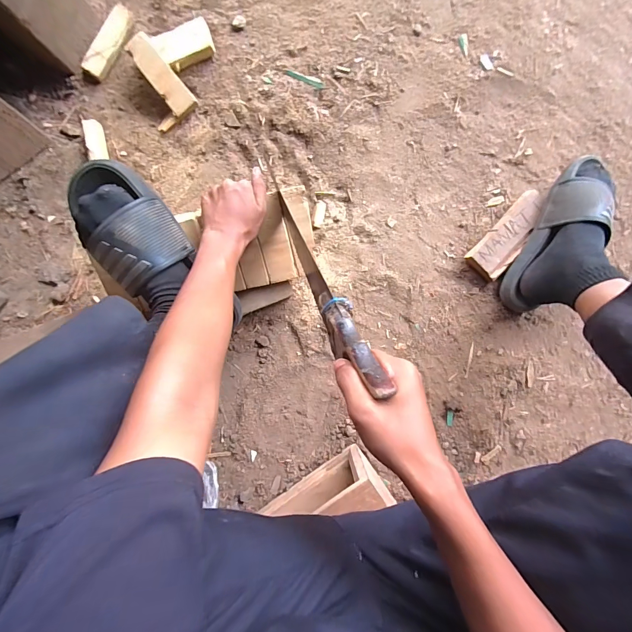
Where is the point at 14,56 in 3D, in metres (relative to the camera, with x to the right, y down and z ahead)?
(-0.532, -0.458, 0.601)

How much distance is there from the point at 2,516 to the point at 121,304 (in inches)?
7.04

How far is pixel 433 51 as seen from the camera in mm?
605

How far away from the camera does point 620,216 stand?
1.969 feet

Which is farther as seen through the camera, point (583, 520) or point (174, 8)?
point (174, 8)

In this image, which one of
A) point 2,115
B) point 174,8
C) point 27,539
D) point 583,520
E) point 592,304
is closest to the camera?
point 27,539

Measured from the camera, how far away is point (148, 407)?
23.9 cm

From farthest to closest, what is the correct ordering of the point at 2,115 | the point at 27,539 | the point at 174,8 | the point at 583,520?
the point at 174,8 → the point at 2,115 → the point at 583,520 → the point at 27,539

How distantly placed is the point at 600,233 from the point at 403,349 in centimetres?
33.8

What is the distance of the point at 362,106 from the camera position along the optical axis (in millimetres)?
607

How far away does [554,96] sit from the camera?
600 millimetres

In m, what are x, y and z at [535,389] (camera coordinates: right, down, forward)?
(0.386, 0.130, 0.600)

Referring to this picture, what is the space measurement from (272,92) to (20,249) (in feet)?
1.770

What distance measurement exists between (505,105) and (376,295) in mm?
405

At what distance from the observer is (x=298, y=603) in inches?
11.31

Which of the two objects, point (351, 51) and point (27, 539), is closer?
point (27, 539)

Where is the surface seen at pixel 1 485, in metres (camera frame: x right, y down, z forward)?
(-0.177, 0.095, 0.192)

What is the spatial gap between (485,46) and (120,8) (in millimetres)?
638

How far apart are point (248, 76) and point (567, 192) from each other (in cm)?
57.3

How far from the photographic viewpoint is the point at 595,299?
44.4 centimetres

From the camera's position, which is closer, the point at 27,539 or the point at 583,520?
the point at 27,539

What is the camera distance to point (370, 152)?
0.608 m

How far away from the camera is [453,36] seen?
23.77 inches
